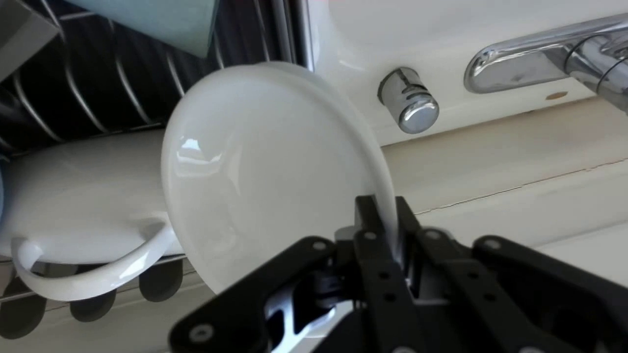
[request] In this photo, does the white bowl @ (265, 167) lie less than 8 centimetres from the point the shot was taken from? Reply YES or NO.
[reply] NO
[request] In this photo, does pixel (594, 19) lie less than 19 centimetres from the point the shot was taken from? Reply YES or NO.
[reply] NO
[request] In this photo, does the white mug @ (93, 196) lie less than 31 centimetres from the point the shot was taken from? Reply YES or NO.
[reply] YES
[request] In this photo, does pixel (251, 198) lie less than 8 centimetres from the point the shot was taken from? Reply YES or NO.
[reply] NO
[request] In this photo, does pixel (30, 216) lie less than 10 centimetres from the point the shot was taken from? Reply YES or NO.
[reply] NO
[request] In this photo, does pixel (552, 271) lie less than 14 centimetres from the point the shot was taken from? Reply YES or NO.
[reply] YES
